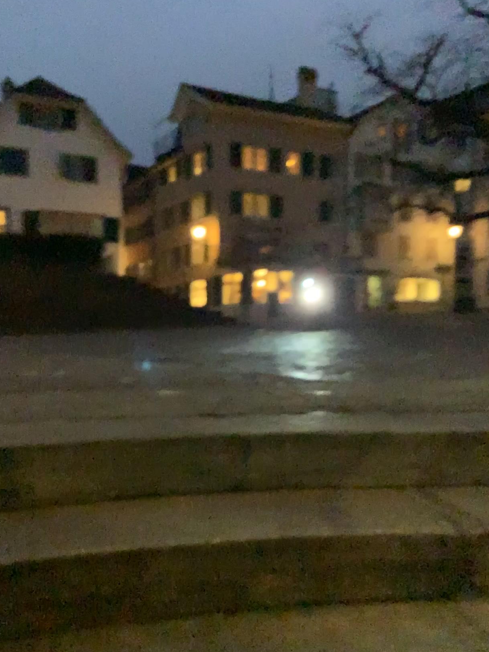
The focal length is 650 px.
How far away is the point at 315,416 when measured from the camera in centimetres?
189

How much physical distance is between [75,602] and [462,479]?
3.53 feet

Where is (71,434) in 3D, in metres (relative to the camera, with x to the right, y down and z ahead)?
(-0.45, 0.28, 1.68)

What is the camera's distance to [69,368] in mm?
3689

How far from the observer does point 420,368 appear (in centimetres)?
343

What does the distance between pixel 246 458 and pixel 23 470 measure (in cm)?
58

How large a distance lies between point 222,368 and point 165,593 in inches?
92.7

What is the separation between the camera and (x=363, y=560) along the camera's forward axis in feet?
4.72

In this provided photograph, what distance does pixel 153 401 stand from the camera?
2.26 m

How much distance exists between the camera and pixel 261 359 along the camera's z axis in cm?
411

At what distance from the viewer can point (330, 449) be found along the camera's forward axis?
1820 mm

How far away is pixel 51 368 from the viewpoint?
145 inches

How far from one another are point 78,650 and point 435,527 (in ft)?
2.71

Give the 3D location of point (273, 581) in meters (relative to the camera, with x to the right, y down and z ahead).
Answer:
(0.06, 0.56, 1.42)

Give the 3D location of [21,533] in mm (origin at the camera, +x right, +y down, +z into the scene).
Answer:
(-472, 438, 1356)

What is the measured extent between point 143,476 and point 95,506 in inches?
6.4

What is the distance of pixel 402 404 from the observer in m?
2.22
